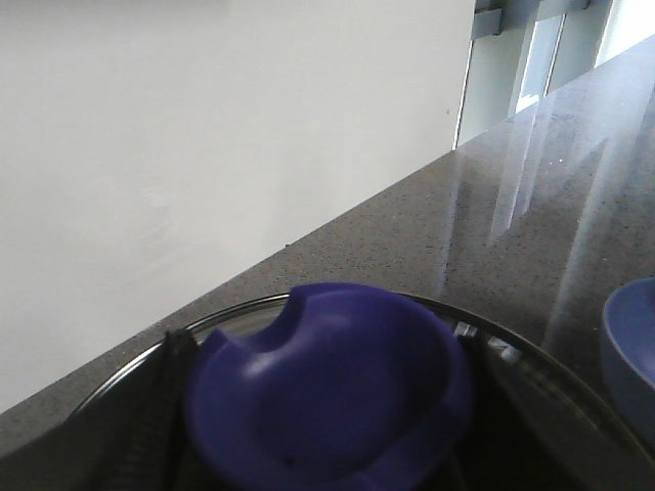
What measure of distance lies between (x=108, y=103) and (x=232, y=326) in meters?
0.208

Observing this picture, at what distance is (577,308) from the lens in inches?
17.57

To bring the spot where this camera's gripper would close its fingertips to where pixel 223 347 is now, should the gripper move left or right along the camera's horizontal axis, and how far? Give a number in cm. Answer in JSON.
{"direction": "left", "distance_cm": 2.1}

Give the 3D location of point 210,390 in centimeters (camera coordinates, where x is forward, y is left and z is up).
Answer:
(9.7, 2.3, -3.2)

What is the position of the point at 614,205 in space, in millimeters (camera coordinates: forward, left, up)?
(617, -347, 24)

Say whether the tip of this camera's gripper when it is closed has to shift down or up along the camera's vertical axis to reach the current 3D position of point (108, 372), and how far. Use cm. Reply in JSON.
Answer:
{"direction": "down", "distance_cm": 7.4}

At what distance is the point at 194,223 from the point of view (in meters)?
0.410

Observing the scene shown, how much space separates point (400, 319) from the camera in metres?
0.111

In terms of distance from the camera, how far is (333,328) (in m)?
0.112

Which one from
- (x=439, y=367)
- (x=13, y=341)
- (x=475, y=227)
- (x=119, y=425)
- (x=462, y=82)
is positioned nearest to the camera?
(x=119, y=425)

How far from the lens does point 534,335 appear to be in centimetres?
41.6

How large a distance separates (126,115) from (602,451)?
33.1 cm

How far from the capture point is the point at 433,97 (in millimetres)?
655

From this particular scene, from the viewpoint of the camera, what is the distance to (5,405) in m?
0.335

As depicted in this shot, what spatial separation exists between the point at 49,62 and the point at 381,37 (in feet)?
1.090

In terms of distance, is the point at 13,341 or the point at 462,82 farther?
the point at 462,82

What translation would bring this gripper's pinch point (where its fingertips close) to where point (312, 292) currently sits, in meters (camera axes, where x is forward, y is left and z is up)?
(0.000, 0.003, 0.018)

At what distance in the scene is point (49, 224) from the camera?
1.046 feet

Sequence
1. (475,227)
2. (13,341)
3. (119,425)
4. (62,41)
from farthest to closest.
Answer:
(475,227), (13,341), (62,41), (119,425)

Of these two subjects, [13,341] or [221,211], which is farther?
[221,211]

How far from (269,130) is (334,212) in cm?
15.2

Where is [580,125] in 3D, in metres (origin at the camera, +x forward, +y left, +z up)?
(0.857, -0.425, 0.168)

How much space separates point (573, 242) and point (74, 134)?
480 mm

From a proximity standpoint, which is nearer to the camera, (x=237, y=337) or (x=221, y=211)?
(x=237, y=337)

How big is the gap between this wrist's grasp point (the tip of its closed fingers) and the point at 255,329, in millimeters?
69

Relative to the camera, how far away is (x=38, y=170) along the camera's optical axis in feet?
0.998

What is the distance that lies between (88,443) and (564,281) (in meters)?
0.484
